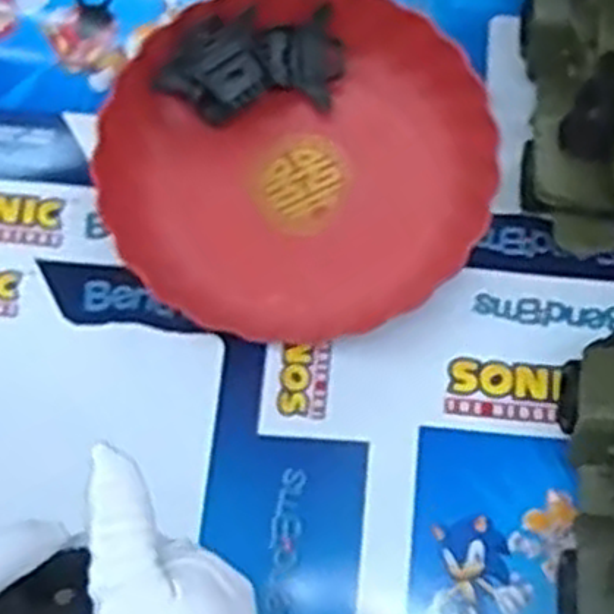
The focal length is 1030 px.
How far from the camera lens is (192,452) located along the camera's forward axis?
624mm

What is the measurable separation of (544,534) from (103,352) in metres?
0.291

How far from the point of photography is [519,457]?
2.015 ft

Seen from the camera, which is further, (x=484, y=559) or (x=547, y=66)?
(x=547, y=66)

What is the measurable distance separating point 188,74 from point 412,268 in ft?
0.636

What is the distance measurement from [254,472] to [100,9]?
342mm

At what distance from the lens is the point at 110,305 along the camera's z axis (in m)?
0.657

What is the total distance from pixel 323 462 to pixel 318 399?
0.131 feet

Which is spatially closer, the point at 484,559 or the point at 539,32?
the point at 484,559

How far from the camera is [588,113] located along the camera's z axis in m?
0.582

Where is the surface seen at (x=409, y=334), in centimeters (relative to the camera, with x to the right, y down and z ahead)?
(6.5, 1.8, 64.8)

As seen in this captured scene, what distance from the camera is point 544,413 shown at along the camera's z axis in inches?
24.52

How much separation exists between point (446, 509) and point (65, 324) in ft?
0.861

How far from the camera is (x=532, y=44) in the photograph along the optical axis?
668mm

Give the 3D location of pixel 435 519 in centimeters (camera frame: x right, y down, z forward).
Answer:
(7.7, 12.6, 60.1)

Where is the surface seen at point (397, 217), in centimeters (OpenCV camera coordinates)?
(5.9, -5.7, 65.5)

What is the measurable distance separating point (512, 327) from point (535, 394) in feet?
0.149

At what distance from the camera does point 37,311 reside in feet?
2.159

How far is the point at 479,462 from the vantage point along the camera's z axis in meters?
0.613

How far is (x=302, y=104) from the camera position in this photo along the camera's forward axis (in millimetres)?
704
